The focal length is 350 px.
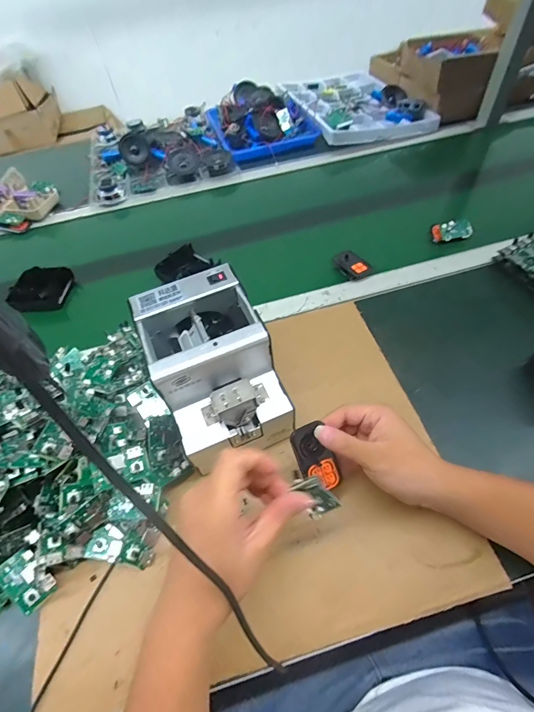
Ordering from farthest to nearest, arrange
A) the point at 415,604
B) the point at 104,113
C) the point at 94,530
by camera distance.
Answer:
the point at 104,113 → the point at 94,530 → the point at 415,604

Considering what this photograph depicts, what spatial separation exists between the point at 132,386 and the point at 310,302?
307 mm

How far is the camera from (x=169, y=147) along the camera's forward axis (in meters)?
0.854

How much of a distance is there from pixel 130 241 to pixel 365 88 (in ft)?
2.797

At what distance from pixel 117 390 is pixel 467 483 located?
0.382 metres

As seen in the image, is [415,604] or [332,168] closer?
[415,604]

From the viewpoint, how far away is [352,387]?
0.469 m

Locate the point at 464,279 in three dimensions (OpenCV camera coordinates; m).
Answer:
(0.327, -0.127, 0.576)

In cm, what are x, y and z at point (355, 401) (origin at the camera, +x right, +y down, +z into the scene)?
(11.6, 6.0, 45.3)

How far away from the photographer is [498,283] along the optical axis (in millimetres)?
557

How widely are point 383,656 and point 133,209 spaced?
95.9 cm

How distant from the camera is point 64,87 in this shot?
6.551 feet

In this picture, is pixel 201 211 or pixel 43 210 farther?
pixel 201 211

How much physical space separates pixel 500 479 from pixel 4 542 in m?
0.486

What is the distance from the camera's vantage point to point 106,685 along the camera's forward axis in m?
0.314

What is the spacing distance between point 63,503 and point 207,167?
0.779 m

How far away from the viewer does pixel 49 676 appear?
31.8 centimetres

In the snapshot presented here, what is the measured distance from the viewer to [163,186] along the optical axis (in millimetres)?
823

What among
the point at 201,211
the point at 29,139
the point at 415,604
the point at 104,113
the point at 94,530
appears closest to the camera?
the point at 415,604

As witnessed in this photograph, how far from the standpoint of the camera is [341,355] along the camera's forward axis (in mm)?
493

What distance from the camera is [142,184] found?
829mm

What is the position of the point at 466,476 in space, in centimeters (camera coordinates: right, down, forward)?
(18.4, 11.1, 32.0)

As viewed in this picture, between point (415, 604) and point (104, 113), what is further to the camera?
point (104, 113)
